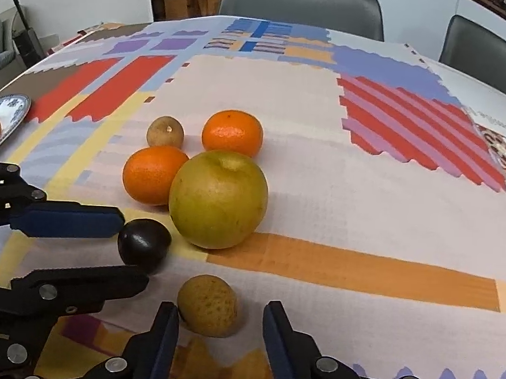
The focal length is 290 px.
To be placed on the tan round fruit @ (206, 301), does the large yellow-green fruit @ (219, 192) have to go down or up in the frame? -> down
At a 6 centimetres opening, is the large yellow-green fruit @ (219, 192) narrow enough for the gripper fingers? Reply YES or NO. -> YES
The bigger orange @ (150, 170) stays where it is. Does the tan round fruit @ (206, 301) need to move up or down in the image to get there? -> up
